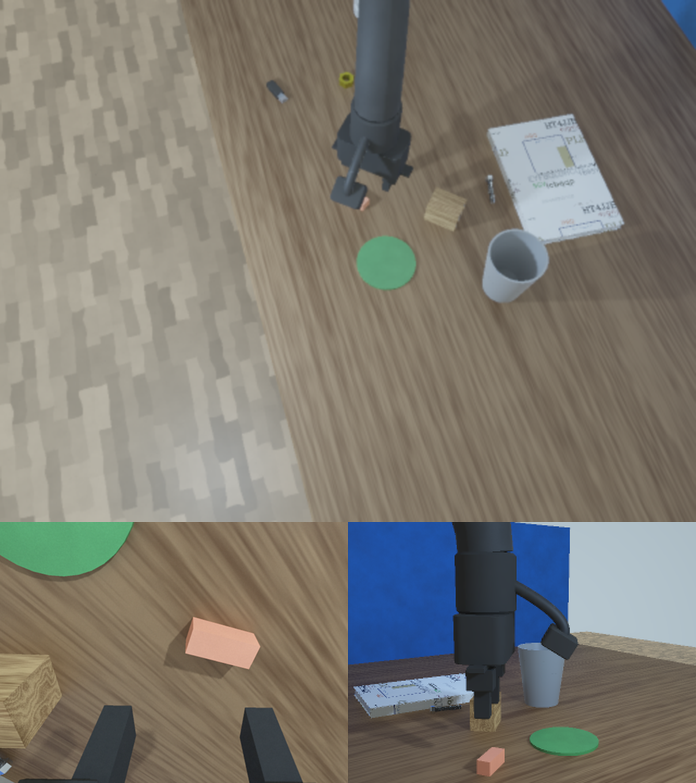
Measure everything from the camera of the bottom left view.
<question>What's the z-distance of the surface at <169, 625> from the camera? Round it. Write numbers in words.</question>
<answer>fifteen centimetres</answer>
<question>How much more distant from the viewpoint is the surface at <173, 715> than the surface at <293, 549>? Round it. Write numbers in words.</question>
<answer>seven centimetres</answer>
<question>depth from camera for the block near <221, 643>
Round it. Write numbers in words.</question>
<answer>fourteen centimetres</answer>
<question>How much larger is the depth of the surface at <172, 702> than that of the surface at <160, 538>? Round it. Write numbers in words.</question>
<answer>six centimetres</answer>
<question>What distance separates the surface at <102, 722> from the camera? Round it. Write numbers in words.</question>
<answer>nine centimetres</answer>
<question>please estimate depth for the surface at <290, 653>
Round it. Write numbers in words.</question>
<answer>sixteen centimetres</answer>
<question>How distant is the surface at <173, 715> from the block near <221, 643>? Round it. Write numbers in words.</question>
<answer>eight centimetres</answer>
